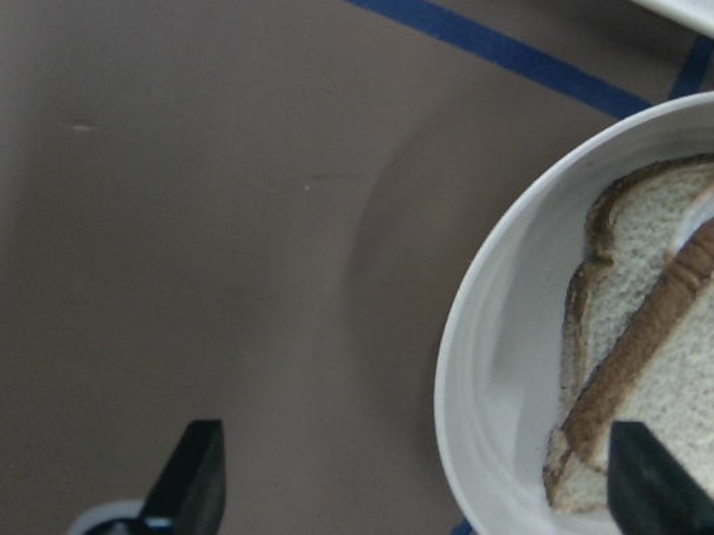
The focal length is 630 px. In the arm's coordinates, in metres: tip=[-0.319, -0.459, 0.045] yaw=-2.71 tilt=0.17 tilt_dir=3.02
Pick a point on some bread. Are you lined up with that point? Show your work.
Bread: pixel (699, 368)
Spot straight below the gripper: (367, 327)
Gap right in the picture ≈ 0.110 m
Gap up in the picture ≈ -0.010 m
Picture right, in the arm's axes = (cos(yaw), sin(yaw)) = (cos(-2.71), sin(-2.71)) = (-0.908, -0.418)
Picture up, in the arm's axes = (-sin(yaw), cos(yaw)) = (0.418, -0.908)
Move = gap right * picture right + gap up * picture up = 0.110 * (-0.908, -0.418) + (-0.010) * (0.418, -0.908) = (-0.104, -0.037) m
Target = tip + move = (-0.319, -0.459) + (-0.104, -0.037) = (-0.423, -0.496) m
Distance to move = sqrt((-0.104)^2 + (-0.037)^2) = 0.110 m
Lined up (within 0.02 m)? 0.110 >= 0.02, so no
